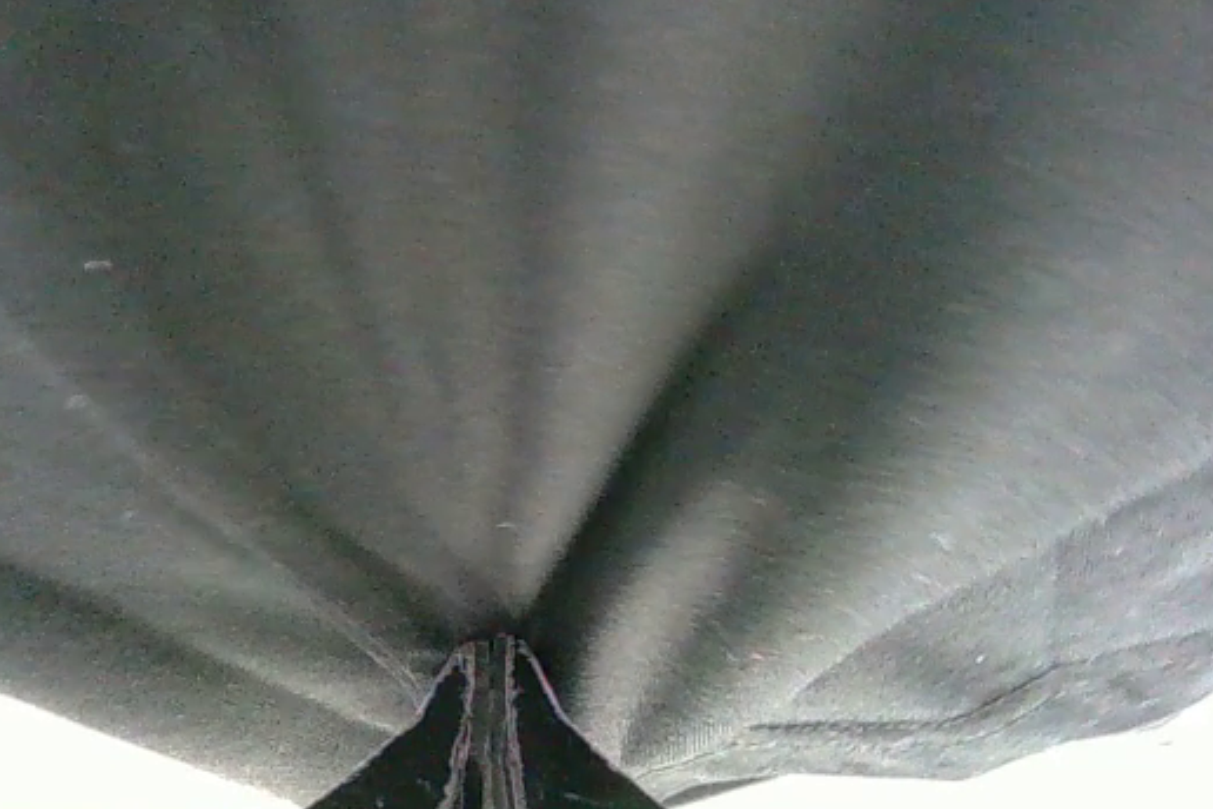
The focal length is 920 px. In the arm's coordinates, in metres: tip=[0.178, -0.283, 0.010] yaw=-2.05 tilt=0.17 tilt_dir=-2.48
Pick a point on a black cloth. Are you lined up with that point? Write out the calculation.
Black cloth: at (229, 344)
Where the gripper would land: (489, 657)
Offset right in the image: about -0.026 m
Offset up in the image: about 0.069 m
Image right, in the arm's axes = (cos(yaw), sin(yaw)) = (cos(-2.05), sin(-2.05)) = (-0.461, -0.887)
Image up, in the arm's axes = (-sin(yaw), cos(yaw)) = (0.887, -0.461)
Move = offset right * image right + offset up * image up = -0.026 * (-0.461, -0.887) + 0.069 * (0.887, -0.461) = (0.073, -0.009) m
New position = tip + move = (0.178, -0.283) + (0.073, -0.009) = (0.251, -0.292) m
Length of the move = sqrt(0.073^2 + (-0.009)^2) = 0.074 m
Lined up (within 0.02 m)? 0.074 >= 0.02, so no
